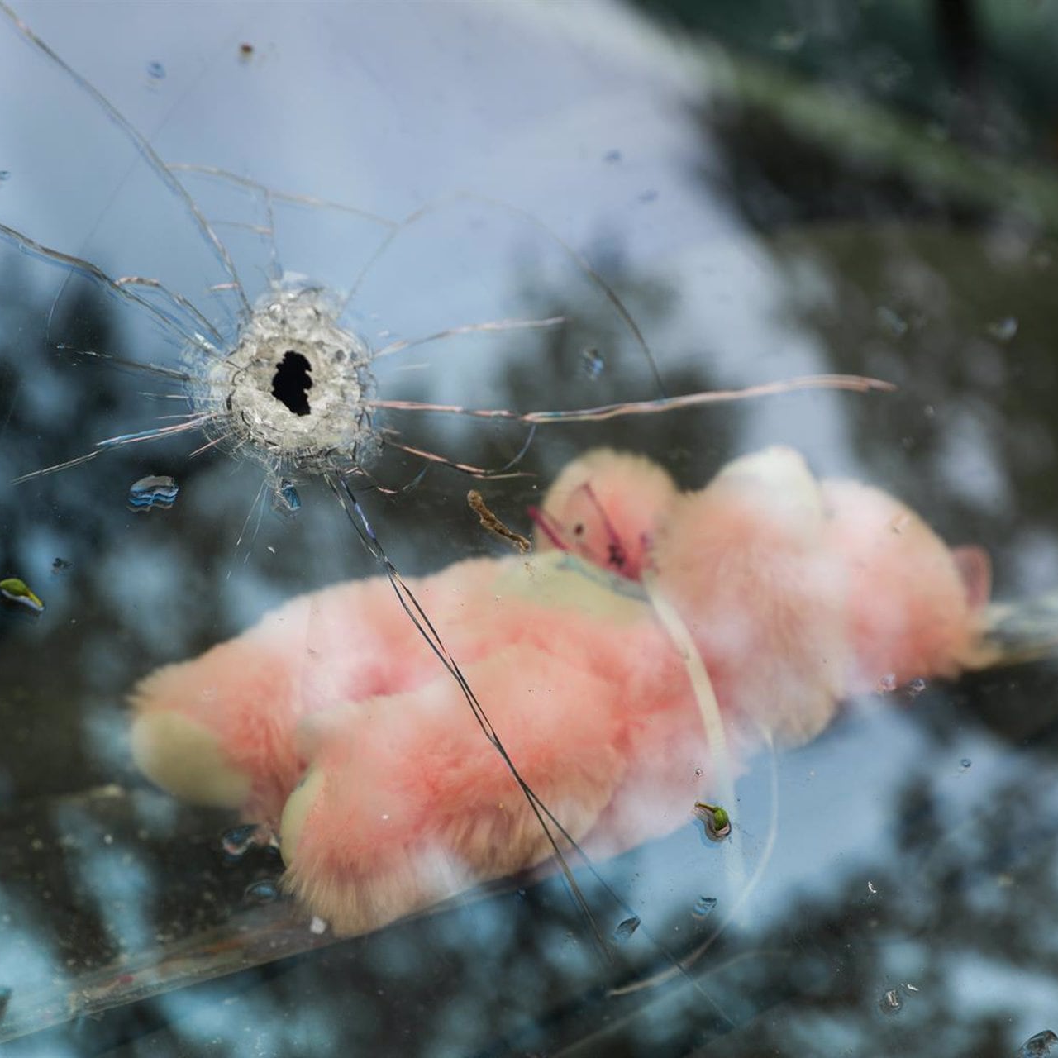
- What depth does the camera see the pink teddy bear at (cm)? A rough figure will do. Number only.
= 41
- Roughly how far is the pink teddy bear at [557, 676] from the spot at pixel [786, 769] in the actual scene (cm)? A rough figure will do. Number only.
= 8
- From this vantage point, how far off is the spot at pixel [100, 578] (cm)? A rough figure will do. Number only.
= 42
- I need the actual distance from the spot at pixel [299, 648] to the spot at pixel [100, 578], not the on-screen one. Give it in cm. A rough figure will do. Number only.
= 6
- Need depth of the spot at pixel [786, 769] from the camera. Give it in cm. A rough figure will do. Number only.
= 44
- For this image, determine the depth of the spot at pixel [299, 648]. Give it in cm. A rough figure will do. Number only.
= 42
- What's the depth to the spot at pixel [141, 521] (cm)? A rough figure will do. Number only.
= 43
